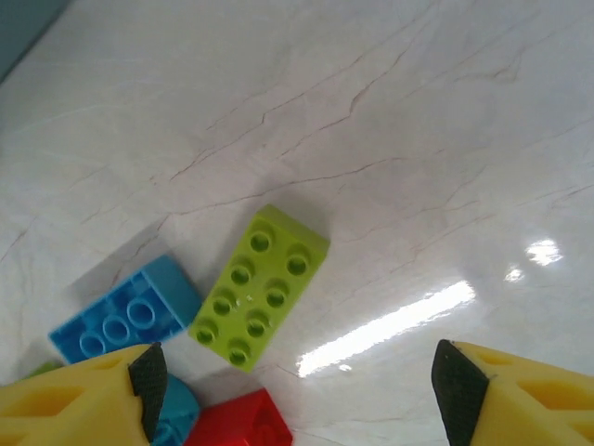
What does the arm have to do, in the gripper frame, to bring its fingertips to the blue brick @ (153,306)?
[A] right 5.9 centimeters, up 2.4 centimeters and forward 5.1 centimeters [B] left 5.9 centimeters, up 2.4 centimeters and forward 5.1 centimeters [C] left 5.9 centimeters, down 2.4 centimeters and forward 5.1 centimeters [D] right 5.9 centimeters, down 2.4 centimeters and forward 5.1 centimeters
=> [C] left 5.9 centimeters, down 2.4 centimeters and forward 5.1 centimeters
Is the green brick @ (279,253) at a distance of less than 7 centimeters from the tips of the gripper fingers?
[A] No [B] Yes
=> [B] Yes
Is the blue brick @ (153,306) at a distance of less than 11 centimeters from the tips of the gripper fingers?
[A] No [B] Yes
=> [B] Yes
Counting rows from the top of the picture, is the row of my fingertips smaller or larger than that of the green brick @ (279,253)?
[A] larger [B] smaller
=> [A] larger
